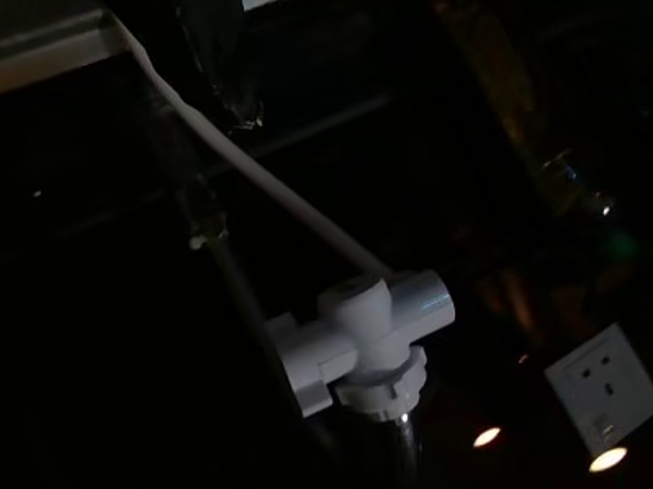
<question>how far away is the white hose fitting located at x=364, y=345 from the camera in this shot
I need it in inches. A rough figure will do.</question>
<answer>11 in</answer>
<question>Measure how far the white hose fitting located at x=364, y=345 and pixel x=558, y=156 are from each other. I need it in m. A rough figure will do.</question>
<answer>0.30 m</answer>
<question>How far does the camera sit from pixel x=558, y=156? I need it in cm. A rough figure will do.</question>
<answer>50 cm</answer>
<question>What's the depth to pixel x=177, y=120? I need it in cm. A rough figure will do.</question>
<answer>43 cm</answer>
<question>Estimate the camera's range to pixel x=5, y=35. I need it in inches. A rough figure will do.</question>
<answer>16 in</answer>
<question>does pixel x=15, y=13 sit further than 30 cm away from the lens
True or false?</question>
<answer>true</answer>
